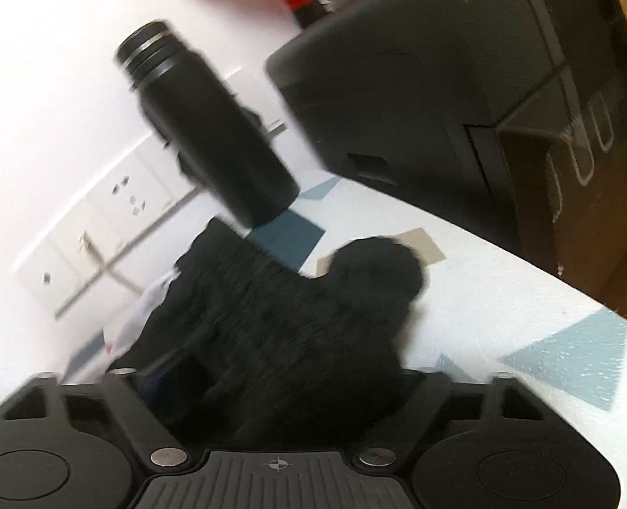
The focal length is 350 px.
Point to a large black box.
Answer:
(433,80)

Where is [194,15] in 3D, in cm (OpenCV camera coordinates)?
(-14.1, -30.7, 36.2)

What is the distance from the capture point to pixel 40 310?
15.81 inches

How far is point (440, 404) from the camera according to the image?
0.07m

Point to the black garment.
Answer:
(290, 318)

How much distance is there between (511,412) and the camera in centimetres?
7.2

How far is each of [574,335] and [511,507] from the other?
0.10 m

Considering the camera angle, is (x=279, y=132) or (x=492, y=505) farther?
(x=279, y=132)

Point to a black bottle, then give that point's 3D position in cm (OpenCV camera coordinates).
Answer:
(206, 128), at (-10.2, -12.4, 32.3)

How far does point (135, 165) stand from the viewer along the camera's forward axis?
0.39 metres

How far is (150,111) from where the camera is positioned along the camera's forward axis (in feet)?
1.02

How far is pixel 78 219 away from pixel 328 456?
0.46 meters

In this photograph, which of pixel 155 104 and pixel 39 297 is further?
pixel 39 297

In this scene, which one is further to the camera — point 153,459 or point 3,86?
point 3,86

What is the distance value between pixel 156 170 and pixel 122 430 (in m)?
0.40

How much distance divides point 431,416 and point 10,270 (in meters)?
0.54

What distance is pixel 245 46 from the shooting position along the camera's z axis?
1.290 ft

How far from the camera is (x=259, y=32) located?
1.286 feet

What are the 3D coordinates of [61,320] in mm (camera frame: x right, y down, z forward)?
(-360, 93, 416)

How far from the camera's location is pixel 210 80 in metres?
0.30
